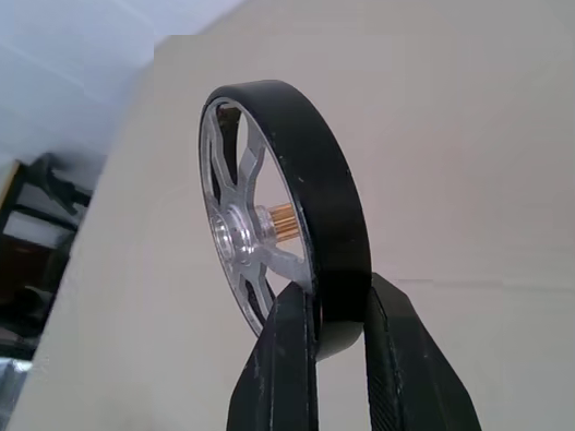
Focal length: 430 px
what depth is the surface at (x=312, y=107) at
[mm] Reply in plain English.
Answer:
It's roughly 95 mm from the lens.
At which pixel can you see the rotor, and how far away, in mm? If it isn't there, say 'not visible'.
Answer:
(x=272, y=216), 127 mm
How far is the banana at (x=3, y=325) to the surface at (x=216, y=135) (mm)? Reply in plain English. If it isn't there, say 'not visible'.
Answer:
not visible
Nearer to camera: the surface at (x=300, y=206), or the surface at (x=446, y=417)? Reply in plain English.
Answer:
Pretty sure it's the surface at (x=446, y=417).
